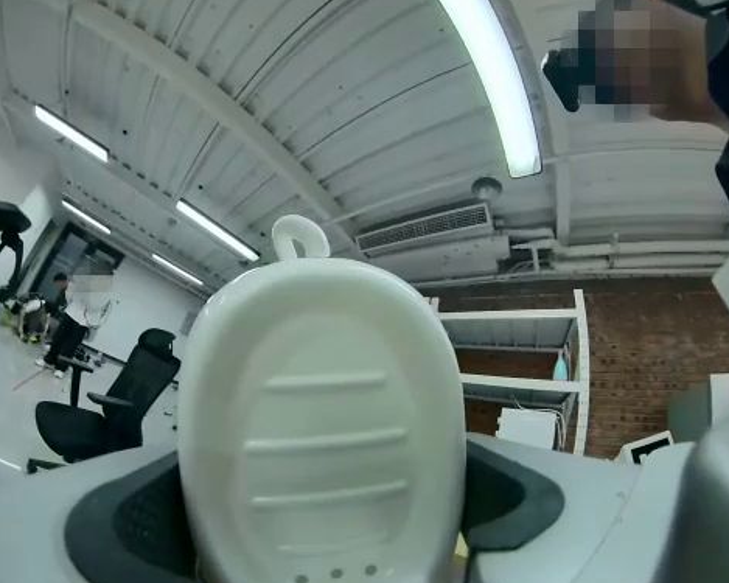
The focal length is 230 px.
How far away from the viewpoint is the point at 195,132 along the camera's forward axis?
1644mm

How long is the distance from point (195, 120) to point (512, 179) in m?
2.633

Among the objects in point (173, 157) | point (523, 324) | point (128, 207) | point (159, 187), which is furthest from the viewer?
point (128, 207)

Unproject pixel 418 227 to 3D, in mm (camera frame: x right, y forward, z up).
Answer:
(463, 1993, 539)

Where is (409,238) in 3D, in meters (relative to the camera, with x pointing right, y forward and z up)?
(0.396, 2.070, 0.463)

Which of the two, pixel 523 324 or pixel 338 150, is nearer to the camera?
pixel 523 324

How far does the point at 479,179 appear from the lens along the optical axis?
1324mm

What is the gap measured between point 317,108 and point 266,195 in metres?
1.164

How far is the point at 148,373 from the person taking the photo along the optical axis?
3.037ft

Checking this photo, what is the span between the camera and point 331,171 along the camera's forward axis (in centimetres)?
195.4

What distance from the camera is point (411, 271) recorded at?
7.932ft

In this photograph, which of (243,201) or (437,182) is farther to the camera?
(243,201)

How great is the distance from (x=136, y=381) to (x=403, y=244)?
2318 millimetres

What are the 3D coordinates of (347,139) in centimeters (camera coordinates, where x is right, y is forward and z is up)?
(-9.6, 166.1, 116.4)

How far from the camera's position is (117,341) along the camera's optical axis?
137.81 inches

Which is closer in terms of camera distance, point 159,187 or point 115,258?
point 159,187

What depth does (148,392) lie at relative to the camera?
0.840 metres

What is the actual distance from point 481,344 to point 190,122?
319.4cm

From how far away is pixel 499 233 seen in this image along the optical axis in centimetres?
180.4

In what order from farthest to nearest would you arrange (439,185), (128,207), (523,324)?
(128,207)
(439,185)
(523,324)

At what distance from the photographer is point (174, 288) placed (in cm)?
476.4

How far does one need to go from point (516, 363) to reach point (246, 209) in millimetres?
3176

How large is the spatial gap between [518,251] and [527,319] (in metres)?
0.758
